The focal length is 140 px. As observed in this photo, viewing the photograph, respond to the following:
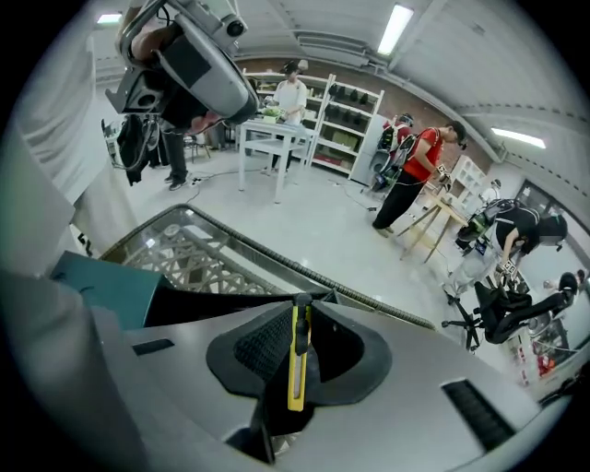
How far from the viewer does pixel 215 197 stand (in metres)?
1.401

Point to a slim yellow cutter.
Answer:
(295,355)

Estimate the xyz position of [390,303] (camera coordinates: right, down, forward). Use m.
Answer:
(0.727, 0.561, 0.936)

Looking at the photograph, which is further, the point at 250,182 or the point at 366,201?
the point at 366,201

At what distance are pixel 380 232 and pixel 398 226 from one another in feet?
1.971

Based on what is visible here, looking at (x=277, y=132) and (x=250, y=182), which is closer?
(x=277, y=132)

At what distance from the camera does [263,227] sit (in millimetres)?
1256

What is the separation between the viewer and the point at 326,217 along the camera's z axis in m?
1.612

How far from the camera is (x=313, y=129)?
2649 mm

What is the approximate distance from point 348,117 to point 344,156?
2.855ft

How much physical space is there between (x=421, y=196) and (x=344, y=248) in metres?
3.298

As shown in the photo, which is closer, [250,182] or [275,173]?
[250,182]

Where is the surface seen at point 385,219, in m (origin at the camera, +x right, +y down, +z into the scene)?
(1.047, -0.170, 1.538)

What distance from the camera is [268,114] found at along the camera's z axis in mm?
1115

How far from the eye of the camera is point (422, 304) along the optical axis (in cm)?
95.8

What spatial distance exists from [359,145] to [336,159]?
2.005 feet

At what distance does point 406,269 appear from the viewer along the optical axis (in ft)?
4.114

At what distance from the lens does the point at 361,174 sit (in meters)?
2.840

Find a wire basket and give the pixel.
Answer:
(189, 250)
